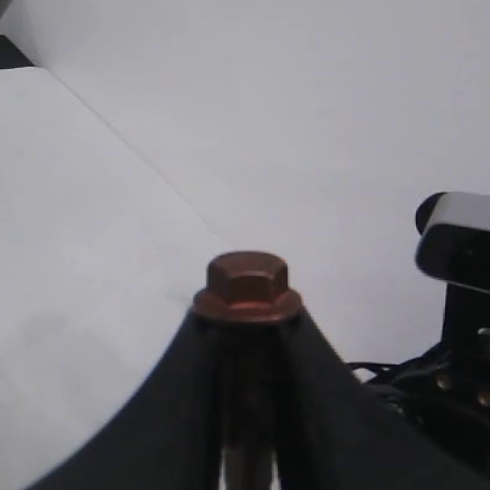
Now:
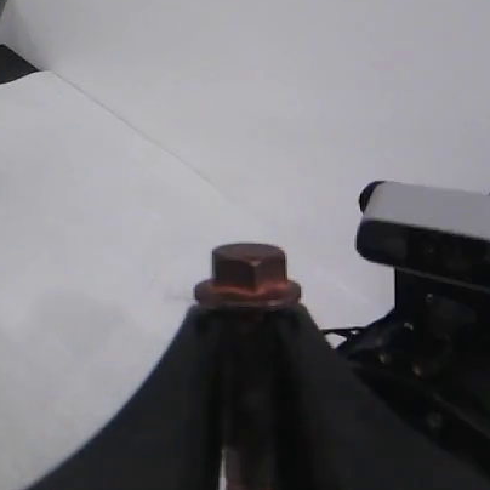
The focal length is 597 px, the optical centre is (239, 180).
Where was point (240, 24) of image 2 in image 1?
[247, 47]
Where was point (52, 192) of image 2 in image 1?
[30, 178]
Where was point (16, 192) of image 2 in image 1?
out of view
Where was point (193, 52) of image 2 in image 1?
[196, 69]
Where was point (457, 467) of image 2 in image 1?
on the gripper
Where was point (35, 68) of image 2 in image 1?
[31, 63]
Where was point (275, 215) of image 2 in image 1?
[253, 246]
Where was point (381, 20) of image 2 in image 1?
[386, 61]
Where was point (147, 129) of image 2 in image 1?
[136, 140]
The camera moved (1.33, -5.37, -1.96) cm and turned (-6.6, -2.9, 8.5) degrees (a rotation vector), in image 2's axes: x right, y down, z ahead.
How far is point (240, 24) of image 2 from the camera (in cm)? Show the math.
In image 1: (247, 47)
Lens distortion: small
Corrected for the turn = (247, 47) rotated by (6.6, 2.9, -8.5) degrees = (252, -29)
Parallax in y = -29 - 24 = -53 px
Pixels from centre = -29 - 180 = -209 px
Depth = (focal length * move down - pixels from centre * move ahead) / parallax = (597 * (-5.37) - (-209) * (-1.96)) / (-53) = (-3205.89 - 409.64) / (-53) = -3615.53 / (-53) = 68.2 cm
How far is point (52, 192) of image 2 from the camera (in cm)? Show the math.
In image 1: (30, 178)
Lens distortion: small
Corrected for the turn = (30, 178) rotated by (6.6, 2.9, -8.5) degrees = (59, 138)
Parallax in y = 138 - 192 = -54 px
Pixels from centre = 138 - 180 = -42 px
Depth = (focal length * move down - pixels from centre * move ahead) / parallax = (597 * (-5.37) - (-42) * (-1.96)) / (-54) = (-3205.89 - 82.32) / (-54) = -3288.21 / (-54) = 60.9 cm
